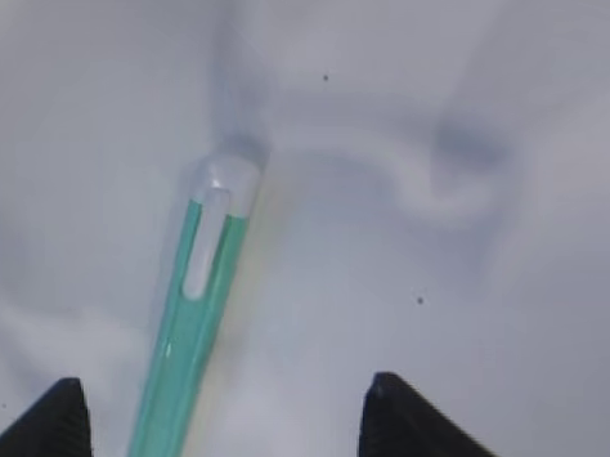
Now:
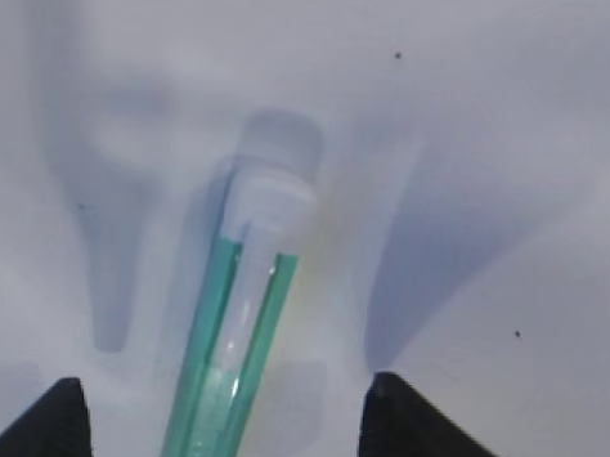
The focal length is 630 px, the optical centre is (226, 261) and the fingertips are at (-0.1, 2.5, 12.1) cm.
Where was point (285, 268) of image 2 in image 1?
[236, 228]
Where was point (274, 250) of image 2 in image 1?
[228, 209]
